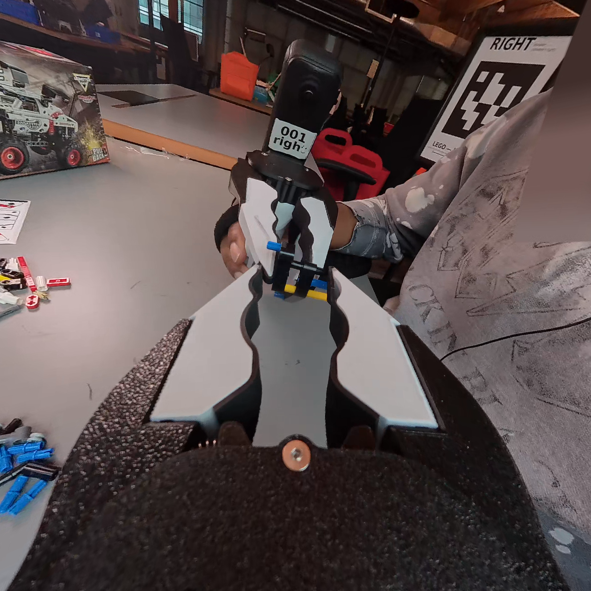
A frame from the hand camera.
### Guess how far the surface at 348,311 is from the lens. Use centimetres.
Somewhere near 9.9 centimetres.

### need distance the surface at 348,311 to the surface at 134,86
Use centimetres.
138.6 centimetres or so.

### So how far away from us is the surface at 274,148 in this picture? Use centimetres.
24.0 centimetres, roughly.

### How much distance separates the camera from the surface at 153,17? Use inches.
Roughly 146.9 inches from the viewpoint.

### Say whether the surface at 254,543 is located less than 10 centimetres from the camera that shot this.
yes

